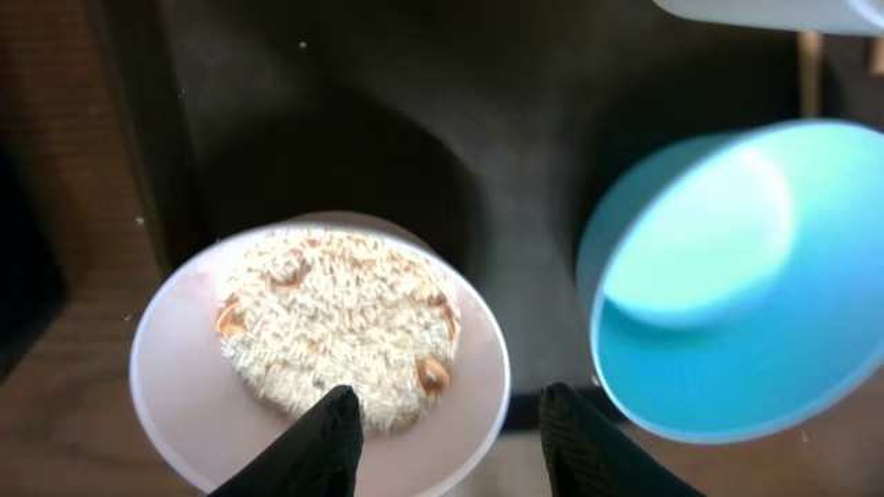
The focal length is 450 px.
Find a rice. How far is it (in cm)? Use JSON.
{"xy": [339, 316], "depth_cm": 17.5}
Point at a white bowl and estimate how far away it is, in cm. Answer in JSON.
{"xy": [210, 425], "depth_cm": 16.7}
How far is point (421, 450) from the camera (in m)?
0.176
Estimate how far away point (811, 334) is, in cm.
18.5
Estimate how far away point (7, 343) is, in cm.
15.1
